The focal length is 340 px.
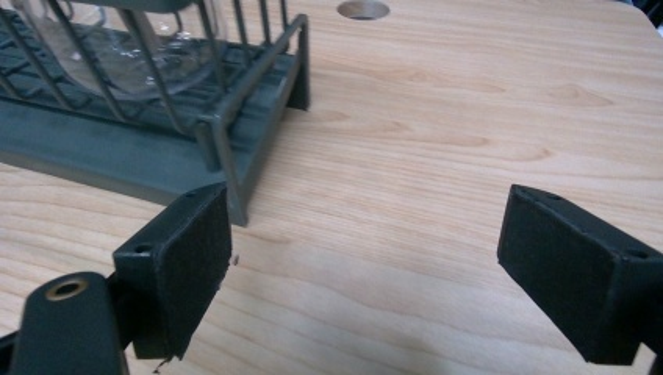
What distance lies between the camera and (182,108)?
17.1cm

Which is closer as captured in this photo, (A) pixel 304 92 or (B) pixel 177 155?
(B) pixel 177 155

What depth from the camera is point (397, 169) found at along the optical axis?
18.2 centimetres

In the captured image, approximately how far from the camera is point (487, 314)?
0.430 ft

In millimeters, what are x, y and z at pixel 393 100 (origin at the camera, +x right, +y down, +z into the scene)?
(41, -57, 223)

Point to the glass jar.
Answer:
(118, 47)

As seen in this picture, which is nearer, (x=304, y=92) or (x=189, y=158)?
(x=189, y=158)

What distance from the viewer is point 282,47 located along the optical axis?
15.8 cm

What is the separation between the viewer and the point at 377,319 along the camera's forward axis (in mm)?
130

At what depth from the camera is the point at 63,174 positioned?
174mm

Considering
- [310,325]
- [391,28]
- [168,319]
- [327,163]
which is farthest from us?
[391,28]

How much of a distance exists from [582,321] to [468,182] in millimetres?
114

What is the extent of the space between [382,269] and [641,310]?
9.0cm

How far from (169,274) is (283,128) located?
0.489 feet

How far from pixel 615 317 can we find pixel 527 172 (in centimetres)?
13.3

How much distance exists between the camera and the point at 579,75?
24.3 centimetres

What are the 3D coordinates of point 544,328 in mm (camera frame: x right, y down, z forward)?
(81, 54, 128)

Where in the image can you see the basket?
(147, 132)

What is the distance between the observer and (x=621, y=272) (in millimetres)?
60
